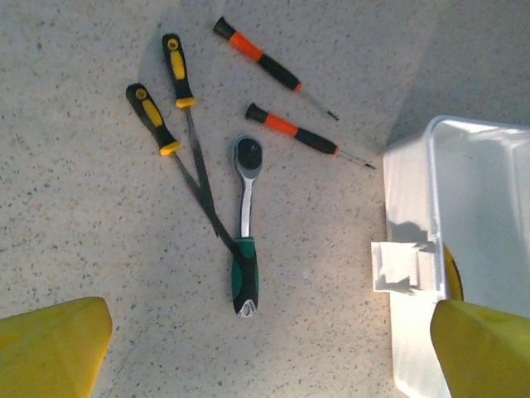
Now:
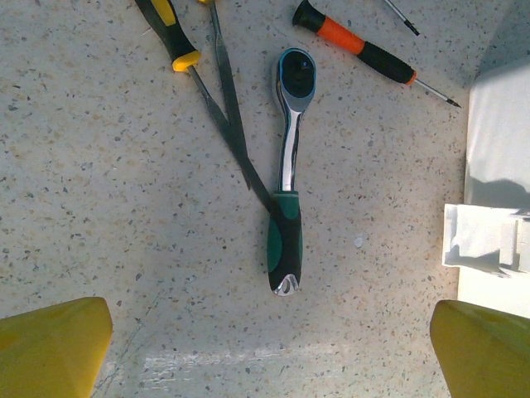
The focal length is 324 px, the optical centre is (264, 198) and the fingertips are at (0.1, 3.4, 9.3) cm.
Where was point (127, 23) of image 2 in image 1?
[128, 124]
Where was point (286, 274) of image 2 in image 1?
[246, 300]
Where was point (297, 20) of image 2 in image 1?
[249, 115]
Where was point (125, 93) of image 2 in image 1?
[126, 171]
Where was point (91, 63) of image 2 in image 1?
[102, 152]
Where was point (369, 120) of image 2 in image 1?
[307, 182]
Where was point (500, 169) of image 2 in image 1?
[405, 214]
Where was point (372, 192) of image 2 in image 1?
[313, 236]
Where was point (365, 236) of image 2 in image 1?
[310, 270]
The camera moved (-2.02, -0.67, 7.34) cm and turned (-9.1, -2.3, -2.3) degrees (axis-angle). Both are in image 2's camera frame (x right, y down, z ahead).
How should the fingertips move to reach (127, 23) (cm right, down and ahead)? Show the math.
Same point in image 1: (128, 124)
Lens distortion: small
Corrected for the turn = (128, 124) rotated by (9.1, 2.3, 2.3) degrees = (141, 64)
Parallax in y = 64 - 23 = 41 px
Pixels from centre = 64 - 198 = -134 px
Depth = (focal length * move down - pixels from centre * move ahead) / parallax = (324 * (-0.67) - (-134) * 7.34) / 41 = (-217.08 - (-983.56)) / 41 = 766.48 / 41 = 18.7 cm
Right of the camera = (x - centre x) * depth / focal length = (127 - 264) * 18.7 / 324 = -7.9 cm
Down from the camera = (y - centre y) * depth / focal length = (23 - 198) * 18.7 / 324 = -10.1 cm
From the fingertips = (right, down, depth) - fingertips = (-7.9, -10.1, 18.7) - (0.1, 3.4, 9.3) = (-8.0, -13.5, 9.4) cm
Is that point where the fingertips would close? no
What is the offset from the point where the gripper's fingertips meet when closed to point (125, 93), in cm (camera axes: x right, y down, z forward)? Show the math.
Same point in image 1: (126, 171)
Lens distortion: small
Corrected for the turn = (126, 171) rotated by (9.1, 2.3, 2.3) degrees = (140, 114)
Parallax in y = 114 - 93 = 21 px
Pixels from centre = 114 - 198 = -84 px
Depth = (focal length * move down - pixels from centre * move ahead) / parallax = (324 * (-0.67) - (-84) * 7.34) / 21 = (-217.08 - (-616.56)) / 21 = 399.48 / 21 = 19.0 cm
Right of the camera ~ -8.3 cm
Down from the camera ~ -6.2 cm
From the fingertips = (right, down, depth) - fingertips = (-8.3, -6.2, 19.0) - (0.1, 3.4, 9.3) = (-8.4, -9.6, 9.7) cm
Is that point where the fingertips would close? no
